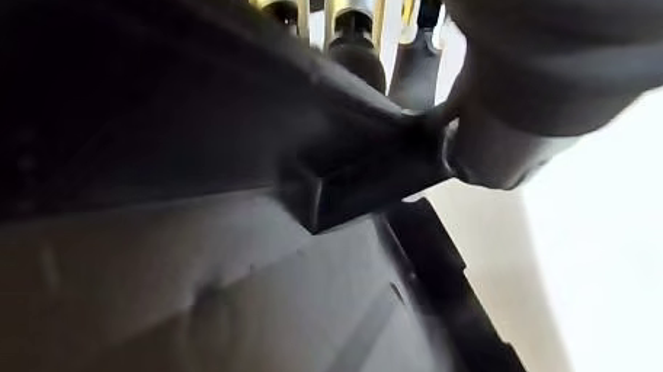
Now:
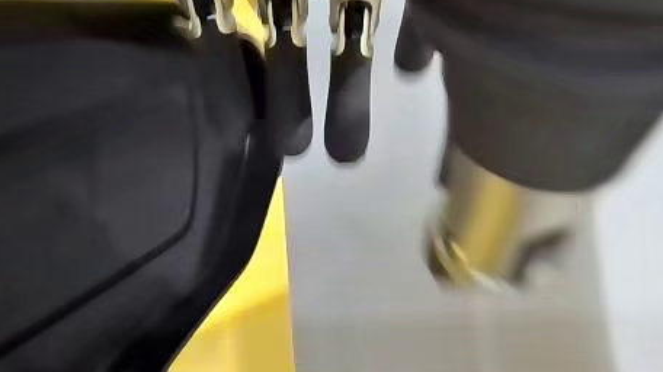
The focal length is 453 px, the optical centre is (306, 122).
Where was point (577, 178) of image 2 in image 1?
on the gripper
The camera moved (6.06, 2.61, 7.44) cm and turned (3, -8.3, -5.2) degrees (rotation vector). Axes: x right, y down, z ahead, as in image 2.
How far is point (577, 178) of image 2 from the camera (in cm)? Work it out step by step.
Match in image 1: it moves with the camera, so can't triangulate
Depth by eye ≈ 10.2 cm
